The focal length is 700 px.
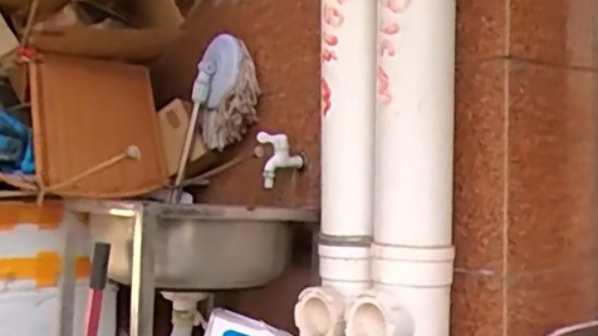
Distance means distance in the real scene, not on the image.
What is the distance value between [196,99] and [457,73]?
65.4cm

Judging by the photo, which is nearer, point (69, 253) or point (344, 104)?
point (344, 104)

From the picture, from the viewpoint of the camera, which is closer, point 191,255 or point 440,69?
point 440,69

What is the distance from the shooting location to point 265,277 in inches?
47.87

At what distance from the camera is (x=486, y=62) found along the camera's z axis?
3.337ft

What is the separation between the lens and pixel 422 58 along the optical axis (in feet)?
3.201

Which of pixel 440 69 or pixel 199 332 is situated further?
pixel 199 332

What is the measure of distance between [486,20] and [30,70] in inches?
35.93

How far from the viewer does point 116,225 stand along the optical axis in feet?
3.944

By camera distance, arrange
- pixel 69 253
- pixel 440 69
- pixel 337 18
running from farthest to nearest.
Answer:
pixel 69 253
pixel 337 18
pixel 440 69

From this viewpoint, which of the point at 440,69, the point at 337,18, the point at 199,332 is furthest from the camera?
the point at 199,332

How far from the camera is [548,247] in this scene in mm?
1045

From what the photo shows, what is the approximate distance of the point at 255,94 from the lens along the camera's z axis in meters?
1.447

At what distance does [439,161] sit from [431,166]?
13mm

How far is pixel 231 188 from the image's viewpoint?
152.1cm

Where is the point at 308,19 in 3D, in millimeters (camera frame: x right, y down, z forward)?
(18, -287, 1367)

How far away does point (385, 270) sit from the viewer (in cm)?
99.1

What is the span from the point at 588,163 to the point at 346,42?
43.0 centimetres

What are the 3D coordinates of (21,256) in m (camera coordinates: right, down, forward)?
(-0.596, 0.190, 1.488)

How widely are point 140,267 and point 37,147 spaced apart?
0.471 m

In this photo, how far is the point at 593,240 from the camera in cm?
108.6

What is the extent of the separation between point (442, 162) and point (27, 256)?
36.20 inches

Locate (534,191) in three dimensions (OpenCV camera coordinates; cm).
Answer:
(33.6, 3.3, 101.5)
